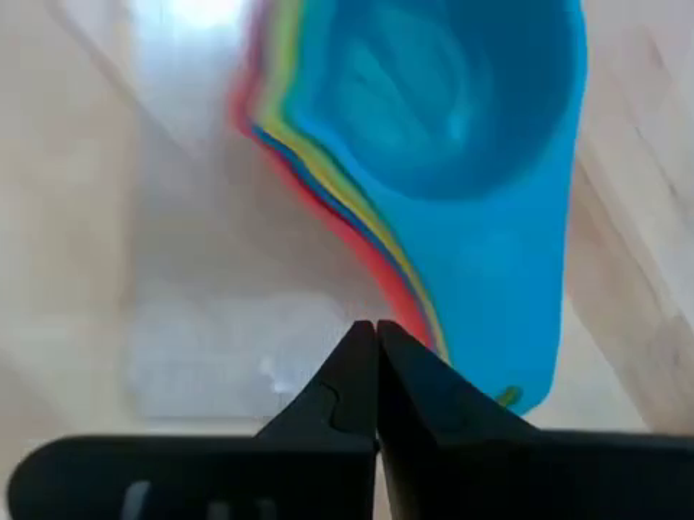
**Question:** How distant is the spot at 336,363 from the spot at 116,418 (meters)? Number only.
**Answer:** 0.130

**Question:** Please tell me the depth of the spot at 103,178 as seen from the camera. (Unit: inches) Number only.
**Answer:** 6.1

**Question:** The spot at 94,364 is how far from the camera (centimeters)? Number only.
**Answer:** 16.5

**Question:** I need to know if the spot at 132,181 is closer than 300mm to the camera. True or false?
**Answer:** True

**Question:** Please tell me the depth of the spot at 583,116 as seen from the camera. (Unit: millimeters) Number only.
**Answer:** 193

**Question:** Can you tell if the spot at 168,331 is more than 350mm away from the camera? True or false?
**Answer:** False

